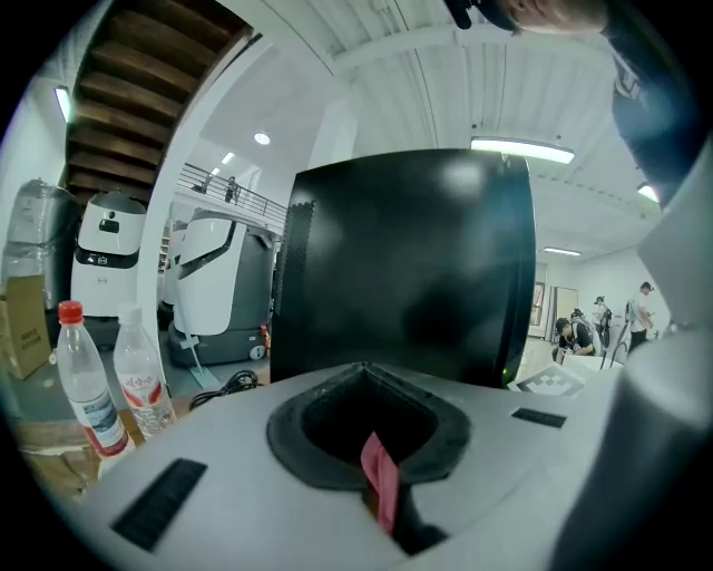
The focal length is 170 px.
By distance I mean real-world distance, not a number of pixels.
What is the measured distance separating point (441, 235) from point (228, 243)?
126.1 centimetres

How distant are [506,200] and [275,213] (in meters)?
7.305

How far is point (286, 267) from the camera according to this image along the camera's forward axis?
0.938 feet

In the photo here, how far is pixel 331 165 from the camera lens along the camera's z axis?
0.260 metres

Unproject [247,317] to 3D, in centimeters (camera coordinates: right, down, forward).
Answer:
(-83.2, 26.9, 109.4)

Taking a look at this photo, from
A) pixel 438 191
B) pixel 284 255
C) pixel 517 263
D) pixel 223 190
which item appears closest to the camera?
pixel 517 263

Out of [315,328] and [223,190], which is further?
[223,190]

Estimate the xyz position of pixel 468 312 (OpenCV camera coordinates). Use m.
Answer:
(0.124, 0.037, 0.173)

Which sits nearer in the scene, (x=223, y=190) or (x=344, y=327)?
(x=344, y=327)

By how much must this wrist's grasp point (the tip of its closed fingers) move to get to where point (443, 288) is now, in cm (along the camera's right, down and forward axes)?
(8.9, -4.5, 7.5)

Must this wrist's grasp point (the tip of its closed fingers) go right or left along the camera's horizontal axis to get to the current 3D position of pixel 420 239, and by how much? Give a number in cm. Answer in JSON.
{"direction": "right", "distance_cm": 6.6}

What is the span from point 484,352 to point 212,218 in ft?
4.572

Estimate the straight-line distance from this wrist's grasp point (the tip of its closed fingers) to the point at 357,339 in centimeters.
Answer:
11.9

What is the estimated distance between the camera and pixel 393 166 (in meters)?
0.215

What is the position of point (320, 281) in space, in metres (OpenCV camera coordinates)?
(-0.062, 0.001, 0.254)

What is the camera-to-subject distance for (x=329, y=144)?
107.8cm

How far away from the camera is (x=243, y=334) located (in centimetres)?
105.9

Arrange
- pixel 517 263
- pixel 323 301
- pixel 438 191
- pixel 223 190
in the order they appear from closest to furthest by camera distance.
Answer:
pixel 517 263 < pixel 438 191 < pixel 323 301 < pixel 223 190

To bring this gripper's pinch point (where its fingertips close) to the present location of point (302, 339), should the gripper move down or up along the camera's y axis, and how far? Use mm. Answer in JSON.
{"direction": "down", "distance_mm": 45}

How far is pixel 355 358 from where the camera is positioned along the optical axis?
0.225 metres

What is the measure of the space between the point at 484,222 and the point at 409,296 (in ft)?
0.420

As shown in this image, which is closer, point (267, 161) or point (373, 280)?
point (373, 280)

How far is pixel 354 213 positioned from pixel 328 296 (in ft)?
0.419

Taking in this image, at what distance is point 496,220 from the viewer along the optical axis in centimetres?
16.2

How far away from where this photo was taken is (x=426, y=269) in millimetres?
194

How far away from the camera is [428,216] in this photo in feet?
0.640

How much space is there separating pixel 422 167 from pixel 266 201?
7165mm
